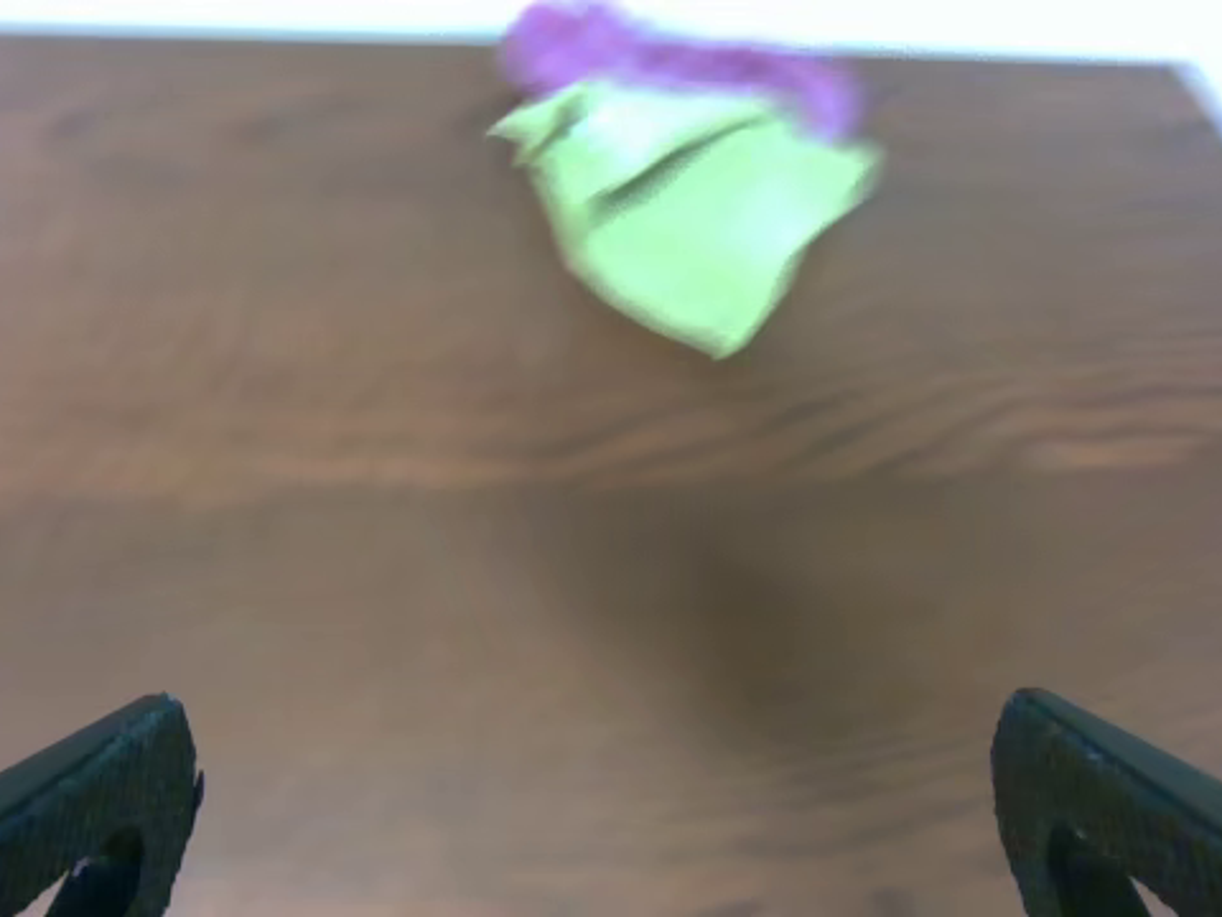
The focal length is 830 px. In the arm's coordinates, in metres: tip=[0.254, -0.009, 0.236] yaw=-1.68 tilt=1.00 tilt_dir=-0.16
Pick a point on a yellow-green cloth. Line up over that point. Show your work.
Yellow-green cloth: pixel (681, 240)
Going straight down, the gripper lands at: (528, 907)
Error right in the picture: about 0.066 m
Error up in the picture: about 0.306 m
Picture right, in the arm's axes = (cos(yaw), sin(yaw)) = (cos(-1.68), sin(-1.68)) = (-0.109, -0.994)
Picture up, in the arm's axes = (-sin(yaw), cos(yaw)) = (0.994, -0.109)
Move = error right * picture right + error up * picture up = 0.066 * (-0.109, -0.994) + 0.306 * (0.994, -0.109) = (0.297, -0.099) m
Goal = tip + move = (0.254, -0.009) + (0.297, -0.099) = (0.551, -0.108) m
Distance to move = sqrt(0.297^2 + (-0.099)^2) = 0.313 m
Lined up before the move (within 0.02 m)? 0.313 >= 0.02, so no
